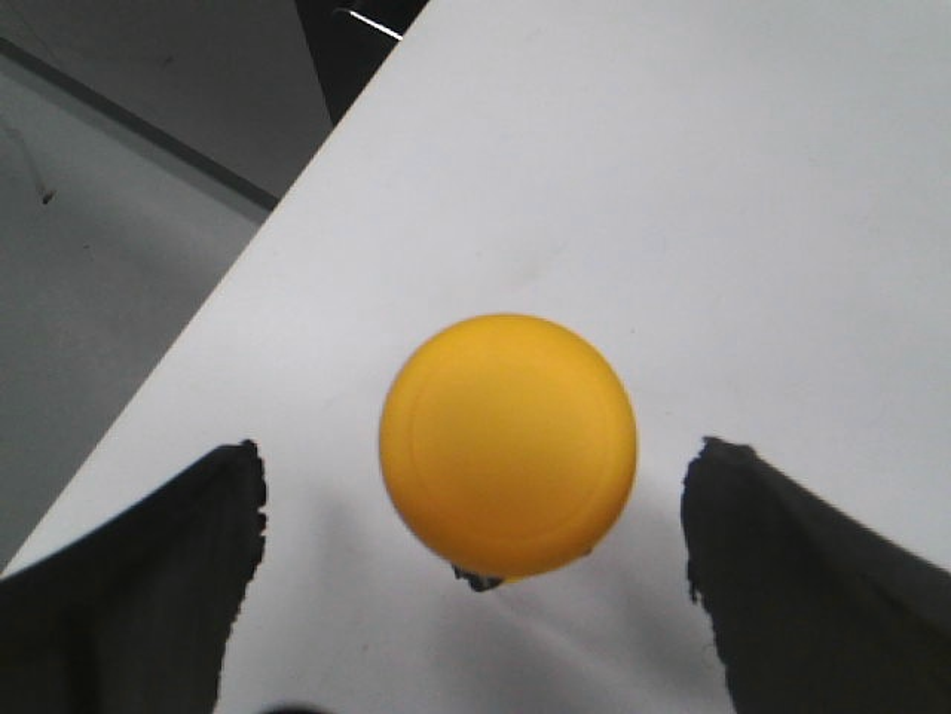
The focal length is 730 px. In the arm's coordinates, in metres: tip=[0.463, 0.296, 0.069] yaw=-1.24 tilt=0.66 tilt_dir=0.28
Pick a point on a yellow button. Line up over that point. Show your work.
Yellow button: at (510, 438)
Spot straight below the gripper: (474, 534)
Offset right in the picture ≈ 0.004 m
Offset up in the picture ≈ 0.014 m
Picture right, in the arm's axes = (cos(yaw), sin(yaw)) = (cos(-1.24), sin(-1.24)) = (0.325, -0.946)
Picture up, in the arm's axes = (-sin(yaw), cos(yaw)) = (0.946, 0.325)
Move = offset right × picture right + offset up × picture up = 0.004 × (0.325, -0.946) + 0.014 × (0.946, 0.325) = (0.015, 0.001) m
New position = tip + move = (0.463, 0.296) + (0.015, 0.001) = (0.478, 0.297) m
Distance to move = √(0.015² + 0.001²) = 0.015 m
Lined up to begin with (within 0.02 m)? 0.015 < 0.02, so yes
